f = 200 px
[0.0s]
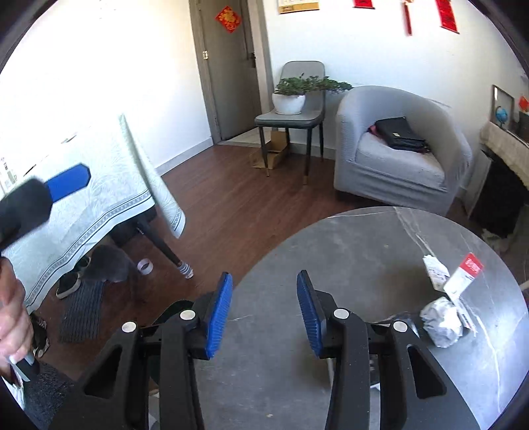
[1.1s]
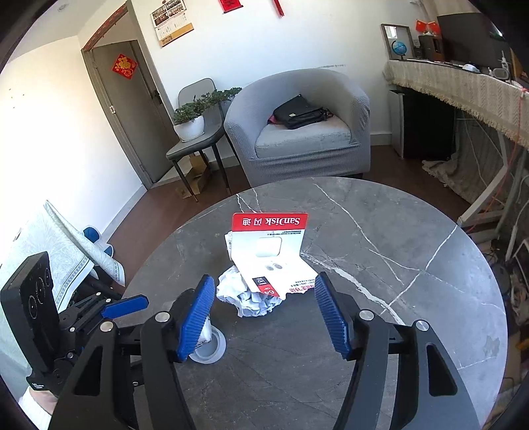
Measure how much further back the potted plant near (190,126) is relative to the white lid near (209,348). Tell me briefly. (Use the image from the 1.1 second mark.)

Approximately 1022 mm.

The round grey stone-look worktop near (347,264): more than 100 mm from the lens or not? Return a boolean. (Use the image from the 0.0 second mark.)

true

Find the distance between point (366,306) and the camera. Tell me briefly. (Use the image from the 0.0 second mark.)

Depth: 175 mm.

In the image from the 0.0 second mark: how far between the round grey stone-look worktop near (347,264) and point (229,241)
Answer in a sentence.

I'd say 832 mm.

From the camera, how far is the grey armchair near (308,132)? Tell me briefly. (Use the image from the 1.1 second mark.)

Depth: 906 mm.

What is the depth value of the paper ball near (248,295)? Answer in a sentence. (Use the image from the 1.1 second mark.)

That's 156 mm.

